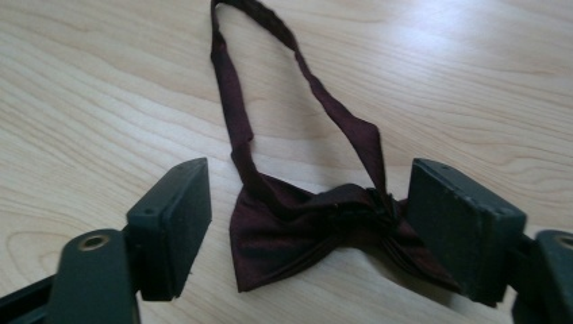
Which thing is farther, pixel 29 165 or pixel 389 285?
pixel 29 165

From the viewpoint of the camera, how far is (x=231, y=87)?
18.3cm

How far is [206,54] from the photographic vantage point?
194 millimetres

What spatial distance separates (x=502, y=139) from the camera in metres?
0.170

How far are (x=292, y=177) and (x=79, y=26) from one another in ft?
0.611

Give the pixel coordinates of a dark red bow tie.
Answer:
(304, 230)

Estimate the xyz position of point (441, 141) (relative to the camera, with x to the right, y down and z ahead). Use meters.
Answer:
(0.090, -0.012, 0.169)

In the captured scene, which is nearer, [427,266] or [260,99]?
[427,266]

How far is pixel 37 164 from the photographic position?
0.162 metres

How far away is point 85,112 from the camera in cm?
17.6

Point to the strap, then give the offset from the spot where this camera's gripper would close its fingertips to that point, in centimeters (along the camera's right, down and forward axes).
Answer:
(237, 101), offset (-3.8, -4.3, 6.6)

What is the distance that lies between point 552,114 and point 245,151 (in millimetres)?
186

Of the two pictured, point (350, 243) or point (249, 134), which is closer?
point (350, 243)

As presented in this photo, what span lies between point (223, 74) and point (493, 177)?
16.9 centimetres

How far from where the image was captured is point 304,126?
0.173 m

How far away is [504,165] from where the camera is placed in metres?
0.164

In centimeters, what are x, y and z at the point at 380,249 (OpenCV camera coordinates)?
(4.4, 4.1, 13.7)

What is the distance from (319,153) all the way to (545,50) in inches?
6.82

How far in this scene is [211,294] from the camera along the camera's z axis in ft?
0.448
